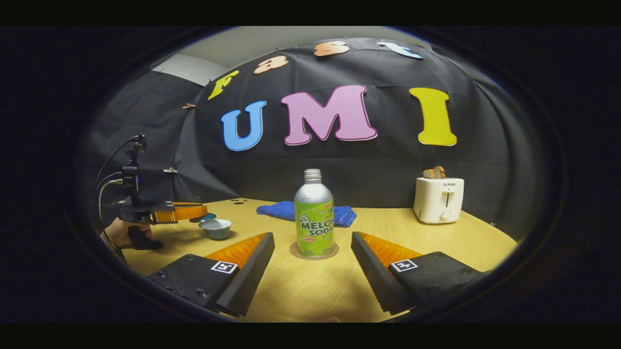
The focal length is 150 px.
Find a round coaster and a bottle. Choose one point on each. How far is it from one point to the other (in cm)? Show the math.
Round coaster: at (294, 250), depth ~ 28.0 cm
Bottle: at (313, 201), depth ~ 23.7 cm
Gap across the image ~ 13.0 cm
Depth gap = 28.0 - 23.7 = 4.3 cm
Distance = sqrt(gap across the image**2 + depth gap**2) = sqrt(13.0**2 + 4.3**2) = 13.7 cm
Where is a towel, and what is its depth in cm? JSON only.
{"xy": [279, 210], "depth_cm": 49.9}
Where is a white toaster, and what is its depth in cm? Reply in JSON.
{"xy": [432, 201], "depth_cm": 28.6}
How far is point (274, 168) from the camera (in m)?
0.653
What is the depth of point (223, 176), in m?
0.752
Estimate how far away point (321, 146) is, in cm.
54.6
